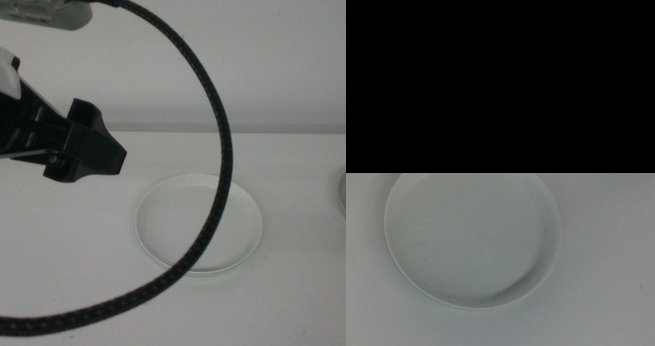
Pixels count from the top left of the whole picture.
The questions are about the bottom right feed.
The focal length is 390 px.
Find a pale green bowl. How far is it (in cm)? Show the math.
Position in the image: (472, 225)
Edges: (385, 209), (559, 244)
Span in the image = sqrt((559 - 385)^2 + (244 - 209)^2) = 177 px
Real span: about 18.8 cm
Distance from the camera = focal length * real span / span in the image = 390 * 18.8 / 177 = 41.4 cm
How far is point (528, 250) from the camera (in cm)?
42.6
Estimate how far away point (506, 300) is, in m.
0.40
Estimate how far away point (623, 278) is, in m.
0.44
